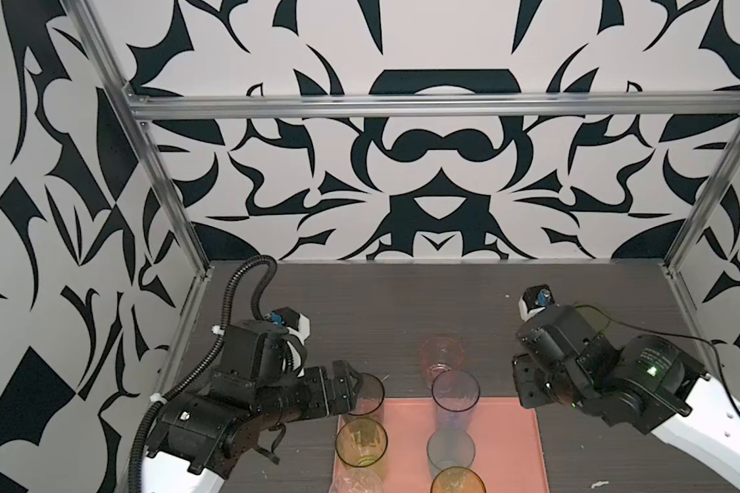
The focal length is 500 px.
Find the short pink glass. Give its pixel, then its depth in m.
(440, 359), 1.037 m
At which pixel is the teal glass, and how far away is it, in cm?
(446, 447), 85.0 cm
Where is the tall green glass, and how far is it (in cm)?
(360, 442), 87.2 cm
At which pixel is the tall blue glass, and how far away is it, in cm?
(454, 413), 86.2 cm
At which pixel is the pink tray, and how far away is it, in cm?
(513, 444), 91.9 cm
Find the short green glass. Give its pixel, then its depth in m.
(600, 317), 0.619 m
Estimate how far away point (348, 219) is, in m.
1.192
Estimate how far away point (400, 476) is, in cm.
91.2
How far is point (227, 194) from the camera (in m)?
1.130
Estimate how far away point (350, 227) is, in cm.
121.3
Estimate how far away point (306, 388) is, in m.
0.631
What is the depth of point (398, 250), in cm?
126.9
